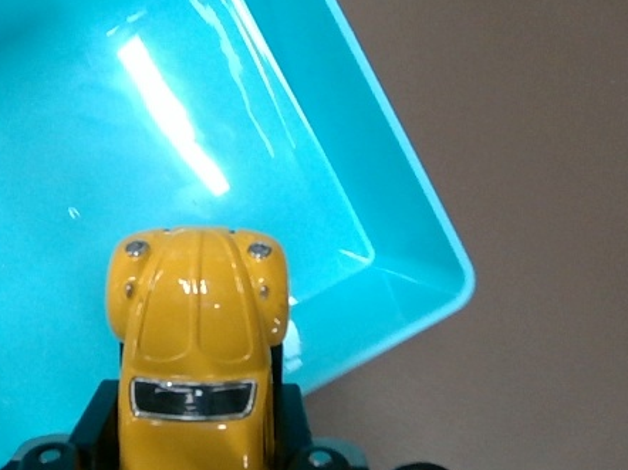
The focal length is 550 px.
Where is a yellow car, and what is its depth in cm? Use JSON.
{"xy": [198, 296], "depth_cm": 13.7}
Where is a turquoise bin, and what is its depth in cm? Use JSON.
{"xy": [76, 63], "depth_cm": 32.6}
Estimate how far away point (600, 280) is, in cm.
34.7
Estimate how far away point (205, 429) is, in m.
0.129
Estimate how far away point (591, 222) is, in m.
0.346
